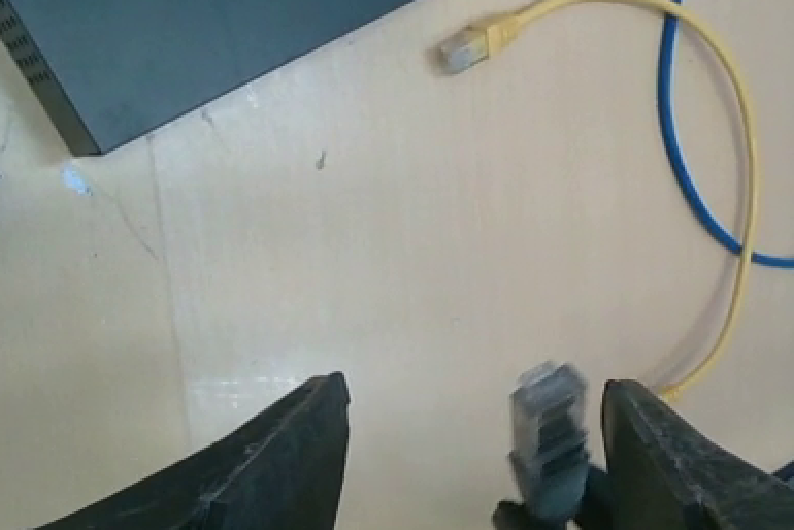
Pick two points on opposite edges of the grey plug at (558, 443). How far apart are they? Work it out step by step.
Actual size ≈ 1.4 cm
Edges: (512, 443), (586, 443)
Apparent size = 586 - 512 = 74 px
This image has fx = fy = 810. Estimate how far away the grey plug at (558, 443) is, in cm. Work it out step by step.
Distance = focal length × actual size / apparent size = 810 × 1.4 / 74 = 15.3 cm
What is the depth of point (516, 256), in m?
0.371
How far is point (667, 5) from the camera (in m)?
0.417
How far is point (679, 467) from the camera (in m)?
0.099
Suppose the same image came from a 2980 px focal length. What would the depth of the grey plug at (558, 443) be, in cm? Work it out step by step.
Distance = focal length × actual size / apparent size = 2980 × 1.4 / 74 = 56.4 cm
